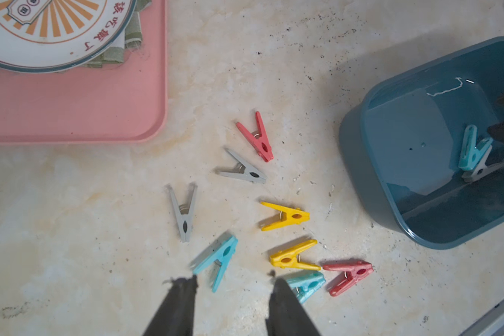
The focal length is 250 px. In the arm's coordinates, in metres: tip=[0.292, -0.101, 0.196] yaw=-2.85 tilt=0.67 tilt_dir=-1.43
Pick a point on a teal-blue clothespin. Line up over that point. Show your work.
Teal-blue clothespin: pixel (467, 157)
Where the gripper would land: (202, 224)
Error right in the picture ≈ 0.323 m
Error up in the picture ≈ 0.069 m
Picture right, in the arm's axes = (cos(yaw), sin(yaw)) = (cos(-2.85), sin(-2.85)) = (-0.958, -0.287)
Picture up, in the arm's axes = (-sin(yaw), cos(yaw)) = (0.287, -0.958)
Move = error right × picture right + error up × picture up = 0.323 × (-0.958, -0.287) + 0.069 × (0.287, -0.958) = (-0.290, -0.159) m
Goal = tip + move = (0.292, -0.101) + (-0.290, -0.159) = (0.002, -0.260) m
Distance to move = √((-0.290)² + (-0.159)²) = 0.331 m
Lined up before the move (within 0.02 m)? 0.331 ≥ 0.02, so no
